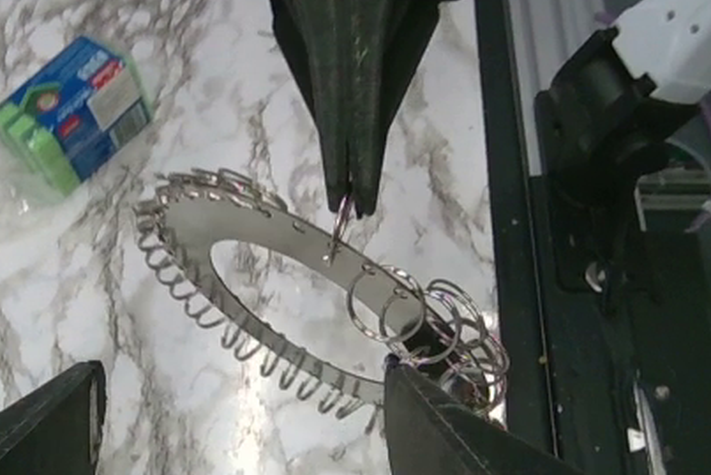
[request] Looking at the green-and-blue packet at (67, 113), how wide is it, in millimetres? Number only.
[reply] 126
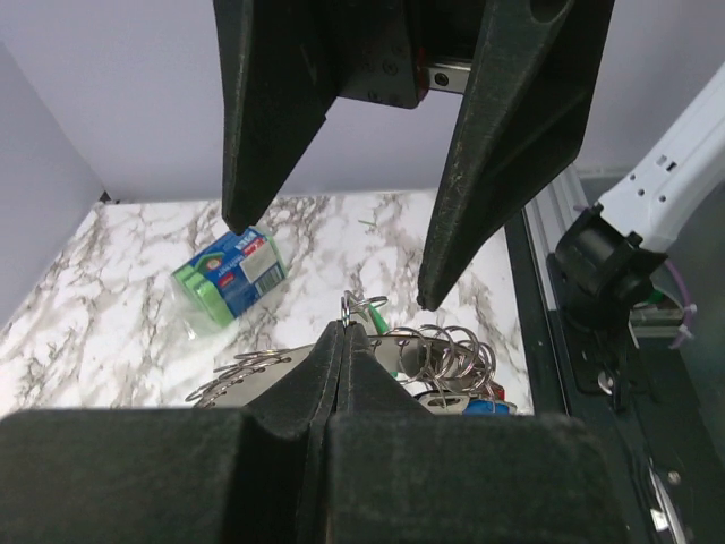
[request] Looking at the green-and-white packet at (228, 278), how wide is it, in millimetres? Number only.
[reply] 125
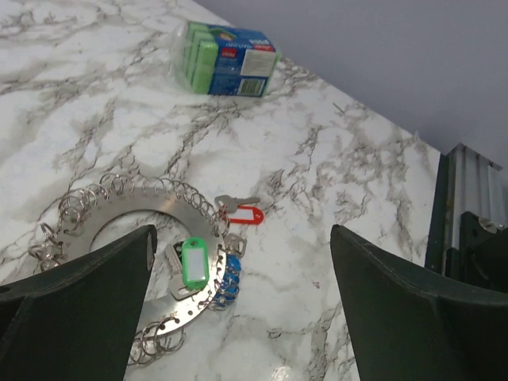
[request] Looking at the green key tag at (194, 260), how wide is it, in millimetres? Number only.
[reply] 23
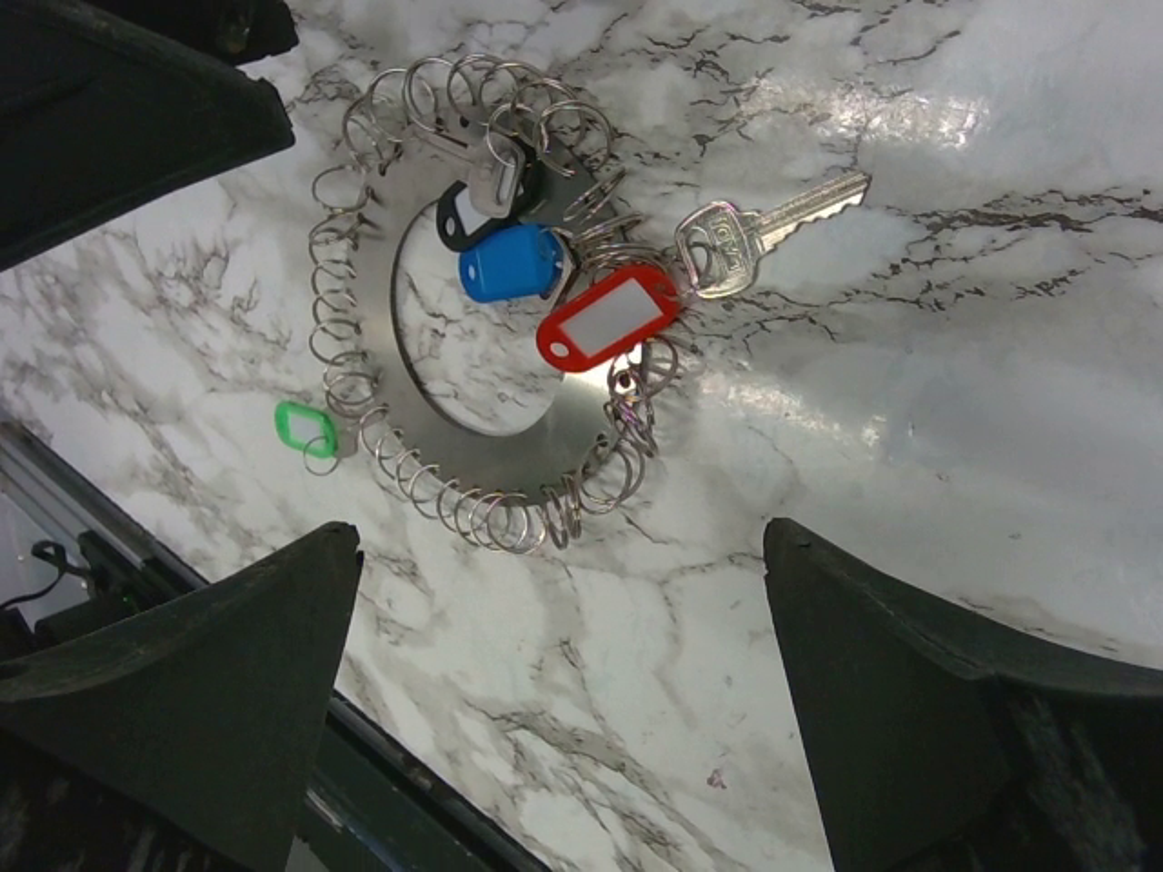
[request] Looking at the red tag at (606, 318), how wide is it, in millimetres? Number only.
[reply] 22
